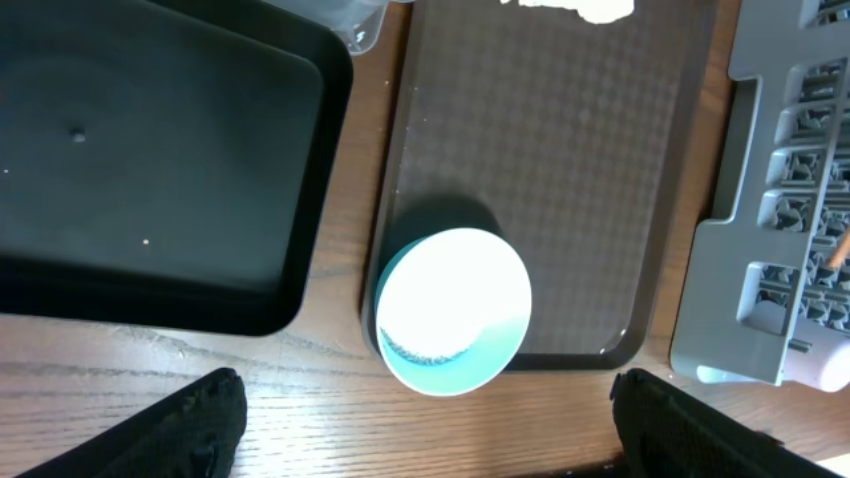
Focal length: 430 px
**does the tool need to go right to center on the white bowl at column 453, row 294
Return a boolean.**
True

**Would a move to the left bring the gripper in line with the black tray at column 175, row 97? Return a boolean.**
True

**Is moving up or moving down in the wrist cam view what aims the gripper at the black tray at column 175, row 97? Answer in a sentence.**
It has to go up to point at the black tray at column 175, row 97.

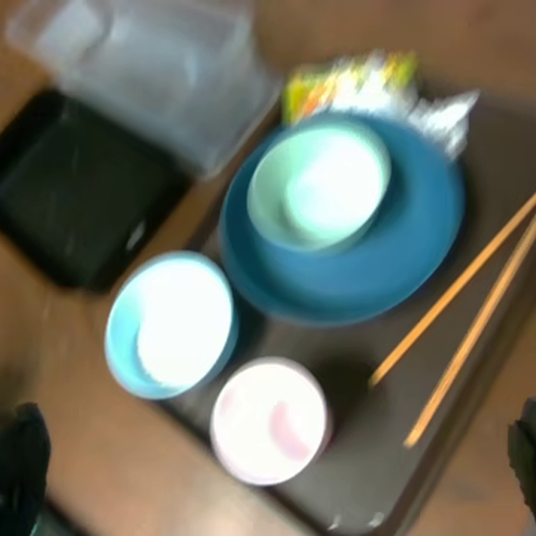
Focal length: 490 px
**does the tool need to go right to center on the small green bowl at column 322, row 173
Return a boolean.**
True

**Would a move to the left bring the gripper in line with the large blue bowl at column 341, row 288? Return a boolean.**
False

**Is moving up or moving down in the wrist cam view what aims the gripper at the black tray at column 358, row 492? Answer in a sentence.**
It has to go down to point at the black tray at column 358, row 492.

